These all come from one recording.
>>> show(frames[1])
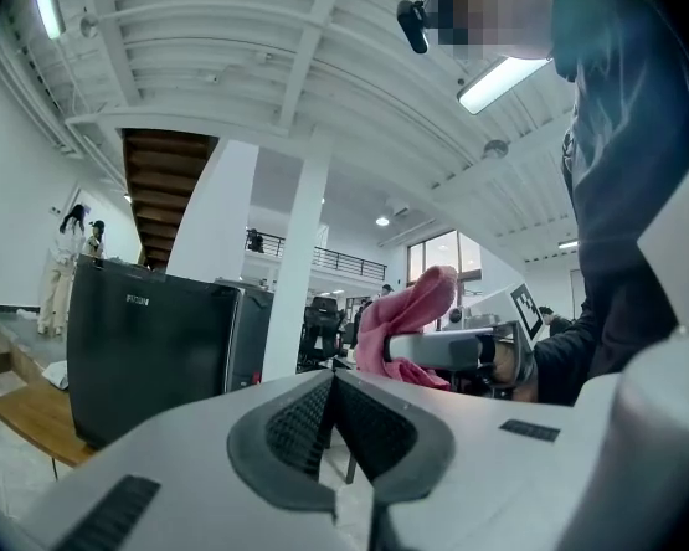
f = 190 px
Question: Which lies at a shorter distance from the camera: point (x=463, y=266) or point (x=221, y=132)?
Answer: point (x=221, y=132)

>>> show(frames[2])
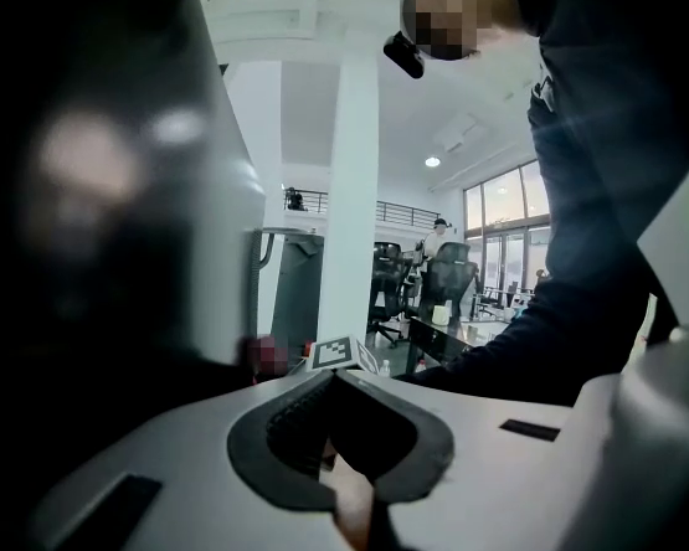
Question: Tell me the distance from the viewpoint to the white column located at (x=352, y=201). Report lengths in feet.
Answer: ~2.7 feet

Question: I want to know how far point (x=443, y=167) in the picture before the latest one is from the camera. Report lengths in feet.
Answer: ~6.3 feet

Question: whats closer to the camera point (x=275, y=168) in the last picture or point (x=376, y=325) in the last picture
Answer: point (x=376, y=325) in the last picture

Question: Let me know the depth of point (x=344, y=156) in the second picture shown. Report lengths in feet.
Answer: ~2.7 feet

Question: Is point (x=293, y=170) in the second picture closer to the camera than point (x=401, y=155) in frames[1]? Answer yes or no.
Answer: no

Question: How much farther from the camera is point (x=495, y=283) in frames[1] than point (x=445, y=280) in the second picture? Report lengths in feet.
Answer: 9.6 feet

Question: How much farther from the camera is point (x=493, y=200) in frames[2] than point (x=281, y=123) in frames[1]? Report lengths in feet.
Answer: 13.1 feet

